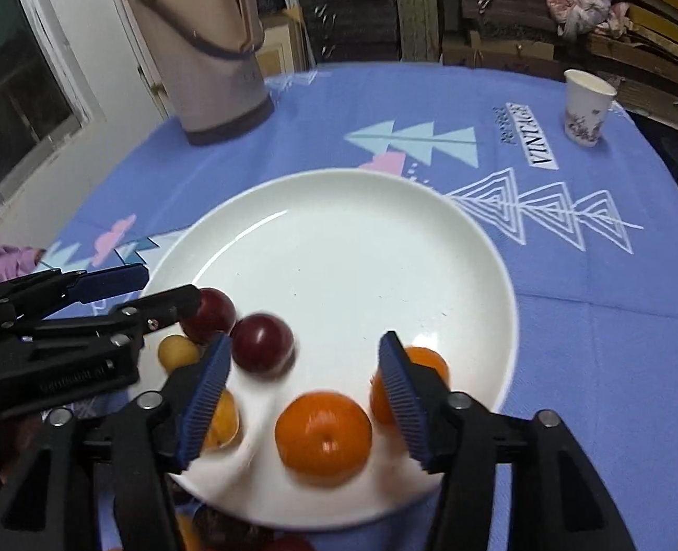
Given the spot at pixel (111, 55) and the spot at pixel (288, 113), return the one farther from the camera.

the spot at pixel (111, 55)

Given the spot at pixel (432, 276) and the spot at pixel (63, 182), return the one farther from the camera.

the spot at pixel (63, 182)

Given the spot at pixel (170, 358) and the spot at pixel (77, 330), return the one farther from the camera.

the spot at pixel (170, 358)

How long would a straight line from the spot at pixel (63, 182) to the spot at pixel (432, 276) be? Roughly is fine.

1.41 metres

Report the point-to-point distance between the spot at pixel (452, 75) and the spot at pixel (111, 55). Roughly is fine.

1.40 metres

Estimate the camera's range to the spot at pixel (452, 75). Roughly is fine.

0.45 metres

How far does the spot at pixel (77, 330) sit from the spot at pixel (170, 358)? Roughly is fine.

0.09 metres

